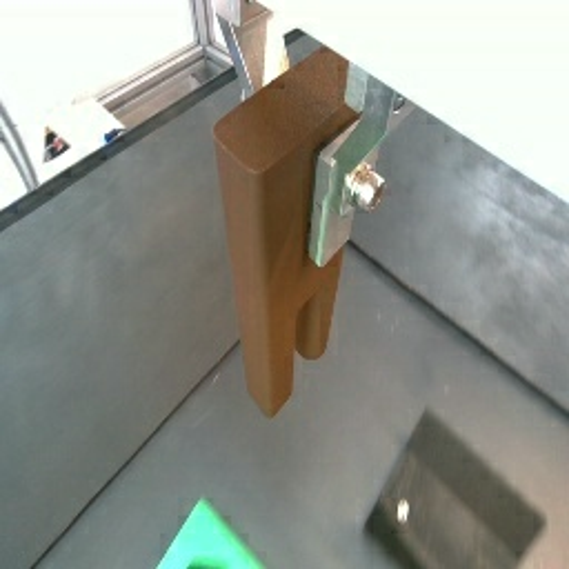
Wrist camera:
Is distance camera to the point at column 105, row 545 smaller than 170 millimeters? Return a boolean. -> false
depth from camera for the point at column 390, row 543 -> 325 millimeters
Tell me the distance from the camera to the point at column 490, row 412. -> 393 millimeters
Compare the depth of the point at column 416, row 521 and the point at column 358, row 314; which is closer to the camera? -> the point at column 416, row 521
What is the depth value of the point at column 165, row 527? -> 341 millimeters
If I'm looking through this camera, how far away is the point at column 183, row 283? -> 398 millimeters
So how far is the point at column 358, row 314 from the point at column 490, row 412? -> 171 millimeters
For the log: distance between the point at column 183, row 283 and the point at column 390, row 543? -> 291 millimeters
